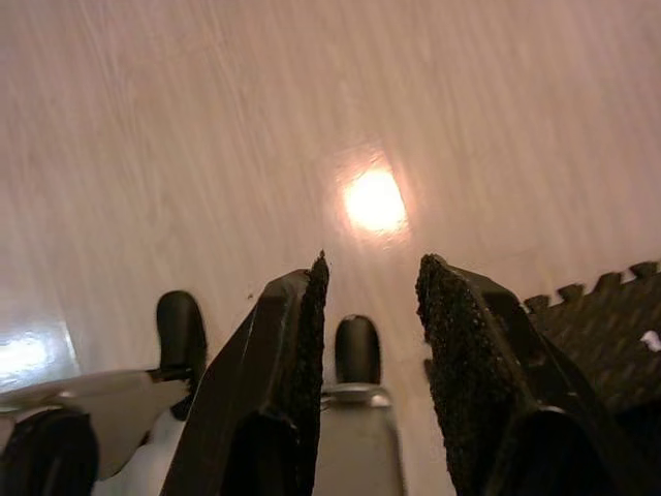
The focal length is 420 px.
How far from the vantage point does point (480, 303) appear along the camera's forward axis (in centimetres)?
7.4

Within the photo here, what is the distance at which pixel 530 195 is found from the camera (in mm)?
632

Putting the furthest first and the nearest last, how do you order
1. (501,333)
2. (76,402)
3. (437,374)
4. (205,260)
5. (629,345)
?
(205,260)
(629,345)
(76,402)
(437,374)
(501,333)

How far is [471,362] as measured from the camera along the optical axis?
72 millimetres

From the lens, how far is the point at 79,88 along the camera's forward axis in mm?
657

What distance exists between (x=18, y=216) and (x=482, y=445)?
783 millimetres

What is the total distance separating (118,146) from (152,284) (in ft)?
0.732

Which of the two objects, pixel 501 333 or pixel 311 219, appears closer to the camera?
pixel 501 333

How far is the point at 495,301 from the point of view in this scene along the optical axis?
0.247ft

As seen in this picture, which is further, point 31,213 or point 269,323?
point 31,213

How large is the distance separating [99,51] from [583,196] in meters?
0.783

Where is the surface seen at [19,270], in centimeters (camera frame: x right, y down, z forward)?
(-48.3, 4.4, 65.1)

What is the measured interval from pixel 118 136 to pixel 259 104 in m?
0.227

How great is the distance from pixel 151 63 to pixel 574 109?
661 millimetres

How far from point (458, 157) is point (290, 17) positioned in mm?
340

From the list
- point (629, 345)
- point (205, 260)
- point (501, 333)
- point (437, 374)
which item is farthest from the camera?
point (205, 260)

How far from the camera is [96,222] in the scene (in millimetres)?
648

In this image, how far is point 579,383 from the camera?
61 mm

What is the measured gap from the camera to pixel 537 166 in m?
0.635

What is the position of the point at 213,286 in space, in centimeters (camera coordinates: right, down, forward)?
(-17.6, 6.8, 63.8)

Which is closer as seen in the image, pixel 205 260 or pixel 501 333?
pixel 501 333

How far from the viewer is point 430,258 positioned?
11.3 centimetres

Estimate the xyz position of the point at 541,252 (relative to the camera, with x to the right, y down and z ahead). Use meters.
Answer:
(0.318, 0.016, 0.620)
